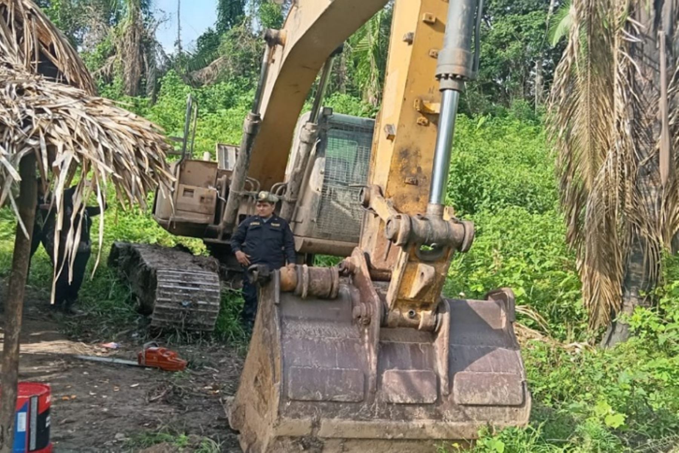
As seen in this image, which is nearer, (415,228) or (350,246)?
(415,228)

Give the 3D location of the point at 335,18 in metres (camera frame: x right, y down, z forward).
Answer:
(-0.03, -1.47, 5.79)

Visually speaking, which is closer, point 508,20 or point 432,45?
point 432,45

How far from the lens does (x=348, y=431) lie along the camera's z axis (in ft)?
14.1

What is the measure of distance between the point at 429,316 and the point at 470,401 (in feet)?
1.70

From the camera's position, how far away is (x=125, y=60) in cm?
2839

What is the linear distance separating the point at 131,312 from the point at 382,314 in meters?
4.70

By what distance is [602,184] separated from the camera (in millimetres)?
7715

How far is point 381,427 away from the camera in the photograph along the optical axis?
4355 mm

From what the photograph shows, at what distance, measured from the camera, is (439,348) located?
459 cm

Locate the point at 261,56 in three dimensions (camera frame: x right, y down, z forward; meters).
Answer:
(-2.90, -6.29, 30.23)

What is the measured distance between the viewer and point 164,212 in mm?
9117

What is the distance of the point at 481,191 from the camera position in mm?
15250

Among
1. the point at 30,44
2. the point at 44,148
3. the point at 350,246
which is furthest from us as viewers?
the point at 350,246

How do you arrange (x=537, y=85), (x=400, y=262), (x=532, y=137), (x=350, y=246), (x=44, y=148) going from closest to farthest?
(x=44, y=148) < (x=400, y=262) < (x=350, y=246) < (x=532, y=137) < (x=537, y=85)

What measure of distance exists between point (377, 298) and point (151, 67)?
26.2 m

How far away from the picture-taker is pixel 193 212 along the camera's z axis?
8.91 metres

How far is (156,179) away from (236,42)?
28034mm

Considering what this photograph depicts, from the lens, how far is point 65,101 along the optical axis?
12.7 ft

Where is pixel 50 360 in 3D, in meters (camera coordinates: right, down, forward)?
(-2.41, 1.11, 6.80)

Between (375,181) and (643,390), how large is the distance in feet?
9.75

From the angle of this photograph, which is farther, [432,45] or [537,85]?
[537,85]

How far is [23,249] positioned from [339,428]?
6.00 ft
